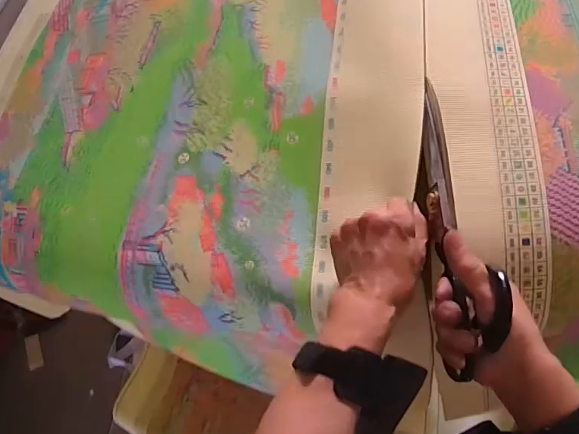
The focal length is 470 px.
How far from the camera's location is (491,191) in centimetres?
36.1

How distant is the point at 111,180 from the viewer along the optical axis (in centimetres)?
50.5

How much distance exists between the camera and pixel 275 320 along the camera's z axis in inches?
16.38

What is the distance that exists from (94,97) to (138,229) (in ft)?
0.754

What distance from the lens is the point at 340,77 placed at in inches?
18.12

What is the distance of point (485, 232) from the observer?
1.157ft

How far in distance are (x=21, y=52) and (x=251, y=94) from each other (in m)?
0.496

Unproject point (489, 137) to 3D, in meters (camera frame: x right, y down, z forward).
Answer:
(0.174, -0.069, 0.378)

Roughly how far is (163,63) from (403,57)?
30.8cm

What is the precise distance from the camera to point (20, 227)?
515mm

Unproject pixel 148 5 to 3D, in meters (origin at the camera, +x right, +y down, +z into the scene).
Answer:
(-0.227, -0.295, 0.627)

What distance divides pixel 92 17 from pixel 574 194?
0.710 meters

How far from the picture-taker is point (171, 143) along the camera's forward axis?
50.9cm

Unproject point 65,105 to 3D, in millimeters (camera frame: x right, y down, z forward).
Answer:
(-322, -135, 589)

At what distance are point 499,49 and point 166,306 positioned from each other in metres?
0.421

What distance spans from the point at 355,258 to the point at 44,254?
0.381m

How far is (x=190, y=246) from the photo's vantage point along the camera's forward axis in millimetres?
443

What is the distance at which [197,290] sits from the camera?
0.430 metres
